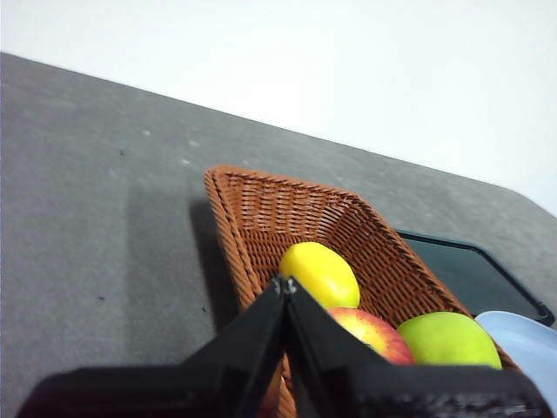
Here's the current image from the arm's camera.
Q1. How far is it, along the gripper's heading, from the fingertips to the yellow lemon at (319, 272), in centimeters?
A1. roughly 16.1 centimeters

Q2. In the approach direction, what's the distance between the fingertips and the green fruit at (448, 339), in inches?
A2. roughly 4.0 inches

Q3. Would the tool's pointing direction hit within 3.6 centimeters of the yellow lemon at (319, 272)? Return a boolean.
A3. false

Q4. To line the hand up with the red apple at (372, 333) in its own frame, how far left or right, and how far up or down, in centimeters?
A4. 4.9 centimeters to the right and 7.7 centimeters down

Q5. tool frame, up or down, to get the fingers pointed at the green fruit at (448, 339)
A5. down

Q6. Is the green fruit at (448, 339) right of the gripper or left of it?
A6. right

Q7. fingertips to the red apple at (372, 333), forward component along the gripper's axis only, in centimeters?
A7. roughly 8.5 centimeters

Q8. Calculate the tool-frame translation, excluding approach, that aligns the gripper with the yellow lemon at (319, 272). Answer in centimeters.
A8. 2.5 centimeters to the right and 7.9 centimeters down

